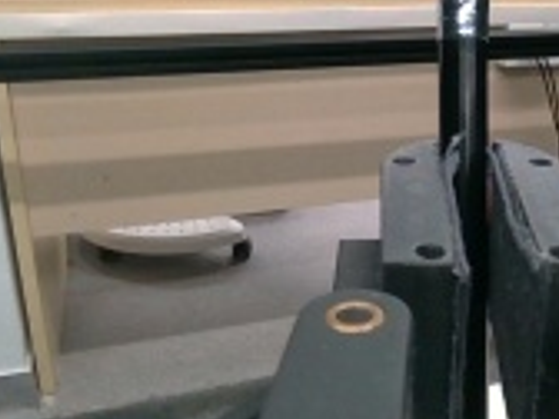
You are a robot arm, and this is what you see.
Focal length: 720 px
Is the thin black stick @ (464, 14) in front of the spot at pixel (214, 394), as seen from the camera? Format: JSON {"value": true}
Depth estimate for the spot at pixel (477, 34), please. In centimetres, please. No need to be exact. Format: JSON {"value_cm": 10}
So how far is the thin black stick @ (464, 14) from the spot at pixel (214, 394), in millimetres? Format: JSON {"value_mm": 1438}
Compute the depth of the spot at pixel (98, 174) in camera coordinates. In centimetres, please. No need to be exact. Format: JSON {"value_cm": 136}
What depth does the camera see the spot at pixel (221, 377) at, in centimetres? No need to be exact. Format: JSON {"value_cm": 152}
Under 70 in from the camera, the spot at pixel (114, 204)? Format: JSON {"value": true}
